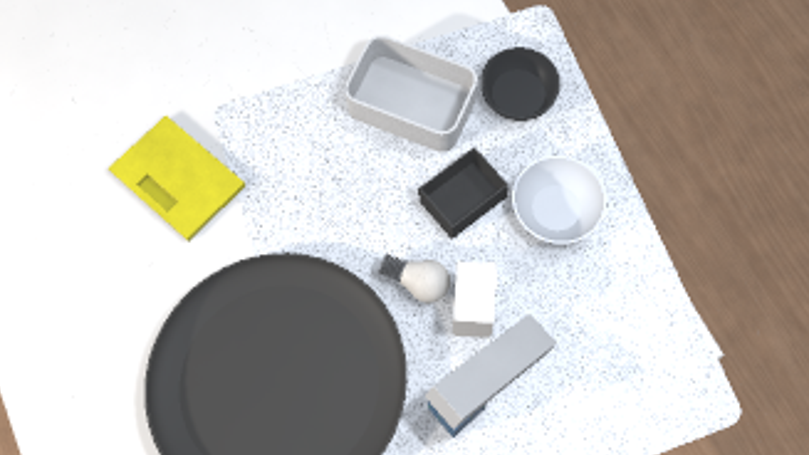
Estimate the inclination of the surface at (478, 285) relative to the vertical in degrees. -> About 90°.
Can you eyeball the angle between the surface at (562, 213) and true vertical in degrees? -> About 89°.
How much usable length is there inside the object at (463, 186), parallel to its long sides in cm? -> About 8cm.
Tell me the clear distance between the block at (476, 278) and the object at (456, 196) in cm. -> About 5cm.
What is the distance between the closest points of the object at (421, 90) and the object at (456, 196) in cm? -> About 3cm.
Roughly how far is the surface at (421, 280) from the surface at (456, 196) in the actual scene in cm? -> About 13cm.
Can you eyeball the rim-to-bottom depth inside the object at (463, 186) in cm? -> About 4cm.
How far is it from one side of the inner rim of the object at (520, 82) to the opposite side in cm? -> About 9cm.
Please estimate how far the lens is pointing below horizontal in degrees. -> About 71°.
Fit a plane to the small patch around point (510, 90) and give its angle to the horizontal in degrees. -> About 0°.
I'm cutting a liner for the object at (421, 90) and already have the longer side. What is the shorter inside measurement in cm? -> About 9cm.
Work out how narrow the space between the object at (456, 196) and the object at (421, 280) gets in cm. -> About 4cm.
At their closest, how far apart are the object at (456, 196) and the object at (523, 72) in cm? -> About 6cm.
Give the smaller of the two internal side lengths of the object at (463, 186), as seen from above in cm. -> About 6cm.
